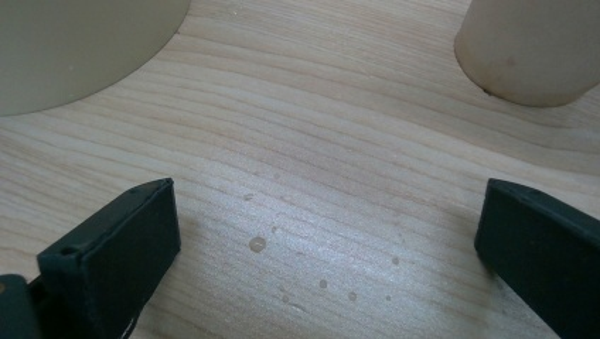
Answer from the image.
(1) Estimate how far the point at (452,307) lies from the paper cup near (531,48) in the physical scene.
Solution: 0.088 metres.
(2) Please tell me the depth of the paper cup near (531,48) as seen from the camera.
Solution: 0.102 metres.
(3) Give me the range from the camera to the point at (321,158).
Solution: 0.111 metres.
(4) What's the distance to the point at (241,240) from the camera position?
Solution: 0.099 metres.
(5) What's the straight distance from the point at (122,277) over to the point at (447,47)?
Solution: 0.147 metres.
